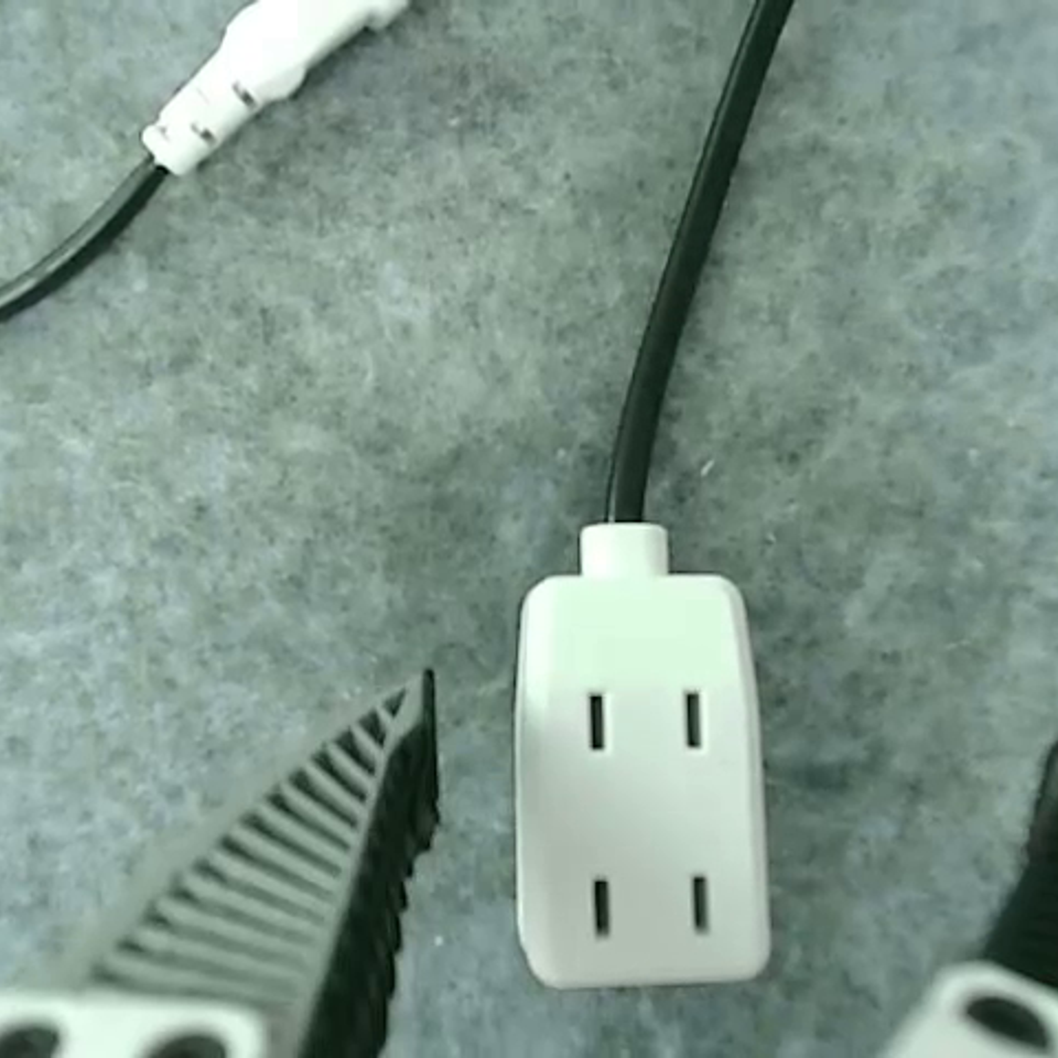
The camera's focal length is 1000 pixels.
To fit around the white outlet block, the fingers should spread 3 centimetres.
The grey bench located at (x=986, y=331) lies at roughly 13 centimetres from the camera.
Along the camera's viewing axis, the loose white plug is 11 centimetres out.
